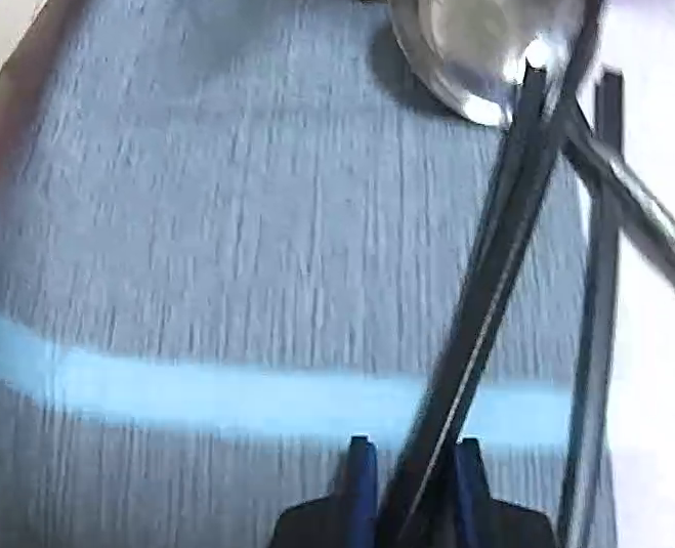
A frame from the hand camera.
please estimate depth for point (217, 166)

~16.1 cm

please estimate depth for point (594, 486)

~12.4 cm

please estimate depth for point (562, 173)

~16.1 cm

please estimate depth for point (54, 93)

~16.4 cm

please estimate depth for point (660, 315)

~14.1 cm

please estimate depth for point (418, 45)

~15.8 cm

